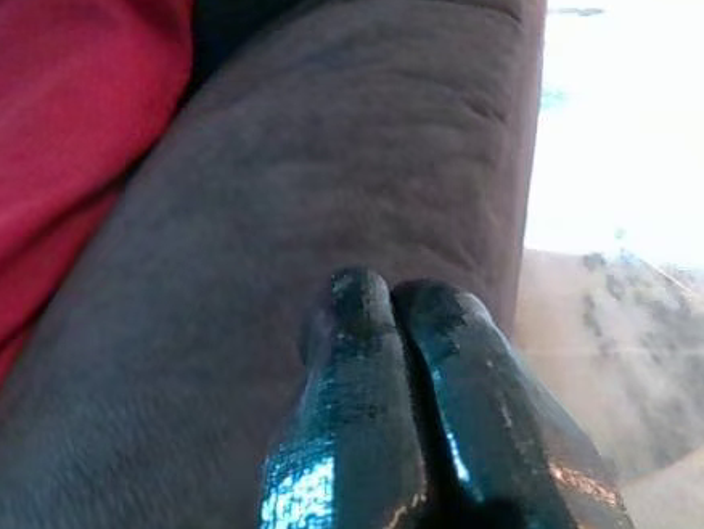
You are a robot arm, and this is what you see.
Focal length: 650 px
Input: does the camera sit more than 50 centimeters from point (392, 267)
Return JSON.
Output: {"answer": false}
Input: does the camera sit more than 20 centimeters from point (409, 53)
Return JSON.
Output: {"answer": true}
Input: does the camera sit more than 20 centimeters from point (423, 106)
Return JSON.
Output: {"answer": true}
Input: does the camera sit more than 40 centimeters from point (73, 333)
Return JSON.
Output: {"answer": false}
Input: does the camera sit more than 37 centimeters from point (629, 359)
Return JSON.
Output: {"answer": true}
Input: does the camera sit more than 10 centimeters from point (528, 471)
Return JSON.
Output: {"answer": false}
